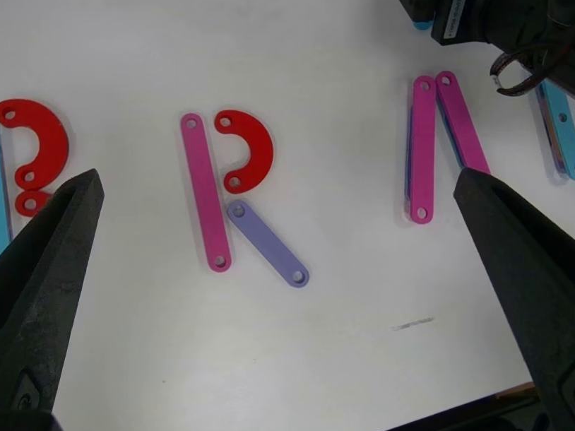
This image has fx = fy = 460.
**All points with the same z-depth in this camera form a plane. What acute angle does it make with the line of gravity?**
Roughly 75 deg.

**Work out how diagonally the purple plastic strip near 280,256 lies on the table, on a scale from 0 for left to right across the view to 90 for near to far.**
Roughly 47 deg.

